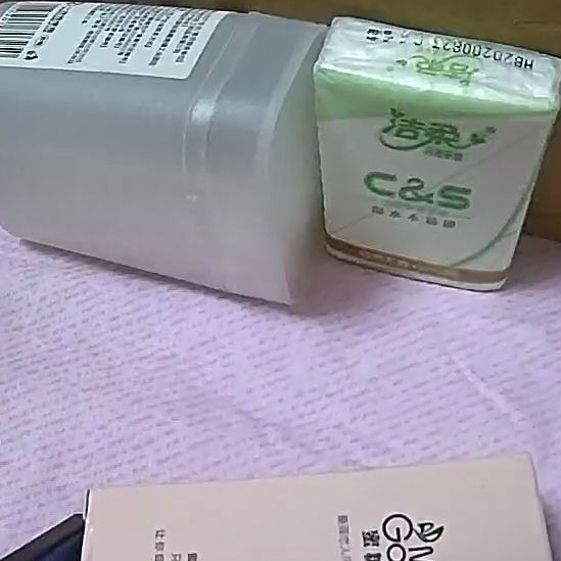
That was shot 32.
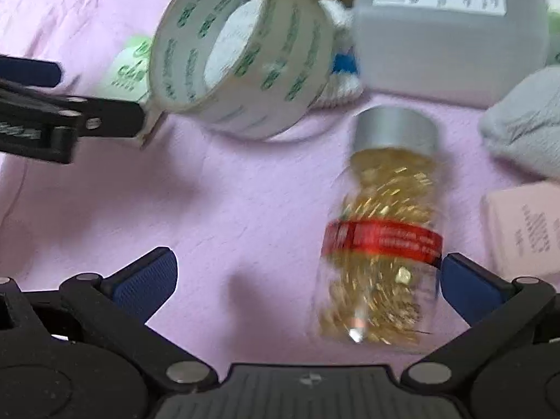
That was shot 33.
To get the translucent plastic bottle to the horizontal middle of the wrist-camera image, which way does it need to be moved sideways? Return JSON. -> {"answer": "left"}
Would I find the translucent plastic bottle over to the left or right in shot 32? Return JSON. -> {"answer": "left"}
